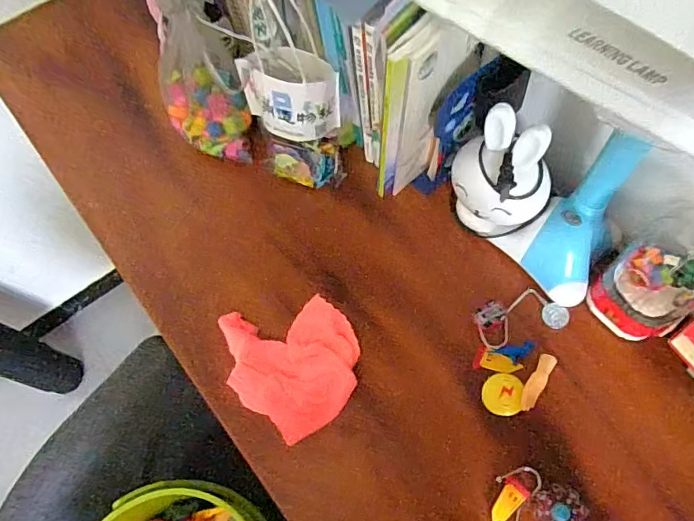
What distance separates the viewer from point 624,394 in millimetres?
541

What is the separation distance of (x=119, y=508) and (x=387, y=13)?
0.659 meters

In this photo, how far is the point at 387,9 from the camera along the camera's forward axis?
0.465 meters

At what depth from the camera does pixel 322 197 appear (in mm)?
721

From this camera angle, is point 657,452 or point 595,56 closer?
point 595,56

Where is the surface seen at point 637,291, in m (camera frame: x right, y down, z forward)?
(0.336, 0.036, 0.529)

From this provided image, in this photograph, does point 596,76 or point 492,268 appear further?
point 492,268

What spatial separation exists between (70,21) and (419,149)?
626 mm

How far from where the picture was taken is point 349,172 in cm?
71.9

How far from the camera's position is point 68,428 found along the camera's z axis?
681mm

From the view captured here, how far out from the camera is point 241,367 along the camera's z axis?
0.581 meters

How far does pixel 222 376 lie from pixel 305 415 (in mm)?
113

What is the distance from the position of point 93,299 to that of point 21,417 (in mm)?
400

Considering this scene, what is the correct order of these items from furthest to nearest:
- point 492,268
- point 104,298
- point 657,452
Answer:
1. point 104,298
2. point 492,268
3. point 657,452

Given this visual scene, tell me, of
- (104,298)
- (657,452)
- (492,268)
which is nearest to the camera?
(657,452)

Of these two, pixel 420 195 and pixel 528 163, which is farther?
pixel 420 195

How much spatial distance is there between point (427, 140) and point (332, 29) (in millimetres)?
168

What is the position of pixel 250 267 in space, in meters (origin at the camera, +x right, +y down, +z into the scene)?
(-0.128, 0.013, 0.669)

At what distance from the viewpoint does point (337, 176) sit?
718 mm

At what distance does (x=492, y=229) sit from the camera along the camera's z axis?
629 millimetres

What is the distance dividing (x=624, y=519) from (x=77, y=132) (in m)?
0.916

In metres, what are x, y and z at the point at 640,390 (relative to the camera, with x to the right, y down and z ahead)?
(0.352, 0.155, 0.539)

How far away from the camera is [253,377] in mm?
579
